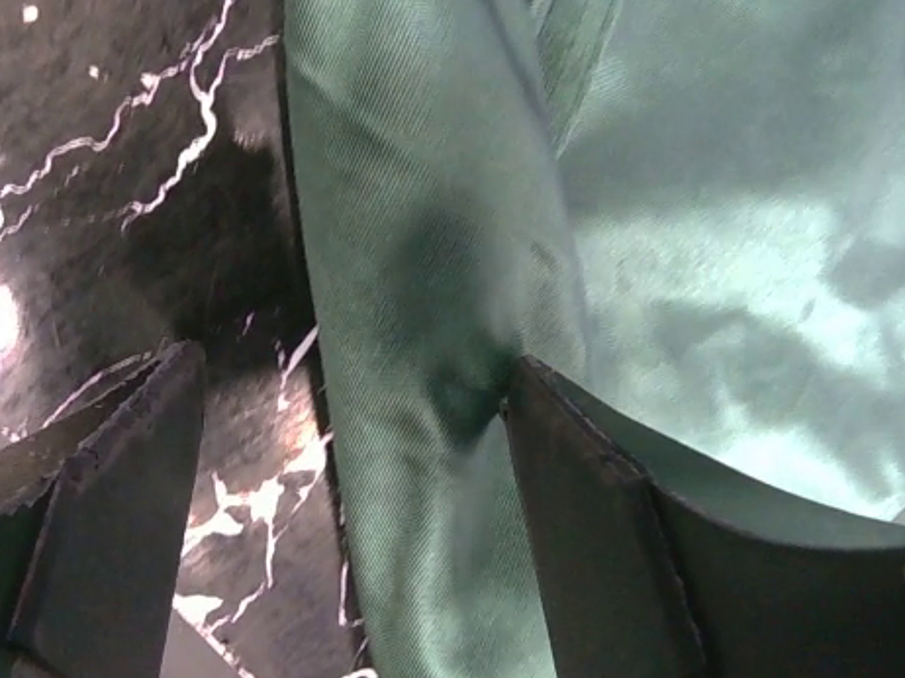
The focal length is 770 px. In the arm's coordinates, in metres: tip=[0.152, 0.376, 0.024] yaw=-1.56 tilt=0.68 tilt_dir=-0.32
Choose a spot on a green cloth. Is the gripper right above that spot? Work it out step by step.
Green cloth: at (633, 126)
Going straight down, the gripper lands at: (347, 372)
Offset right in the picture ≈ 0.067 m
Offset up in the picture ≈ 0.045 m
Picture right, in the arm's axes = (cos(yaw), sin(yaw)) = (cos(-1.56), sin(-1.56)) = (0.011, -1.000)
Picture up, in the arm's axes = (-sin(yaw), cos(yaw)) = (1.000, 0.011)
Move = offset right × picture right + offset up × picture up = 0.067 × (0.011, -1.000) + 0.045 × (1.000, 0.011) = (0.046, -0.067) m
Target = tip + move = (0.152, 0.376) + (0.046, -0.067) = (0.198, 0.309) m
Length of the move = √(0.046² + (-0.067)²) = 0.081 m
Lined up (within 0.02 m)? 0.081 ≥ 0.02, so no
